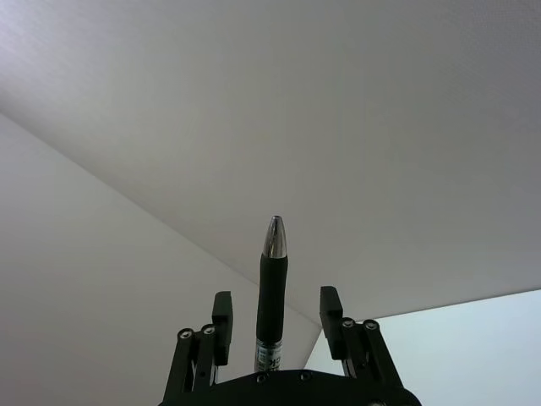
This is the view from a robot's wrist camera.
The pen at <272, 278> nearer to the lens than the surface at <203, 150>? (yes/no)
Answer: yes
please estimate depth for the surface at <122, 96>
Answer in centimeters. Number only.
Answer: 47.4
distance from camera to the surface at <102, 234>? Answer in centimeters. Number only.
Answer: 73.4
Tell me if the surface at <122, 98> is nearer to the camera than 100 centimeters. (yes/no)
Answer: yes
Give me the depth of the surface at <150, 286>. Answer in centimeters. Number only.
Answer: 73.4
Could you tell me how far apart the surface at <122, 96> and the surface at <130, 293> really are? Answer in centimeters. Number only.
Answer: 43.3
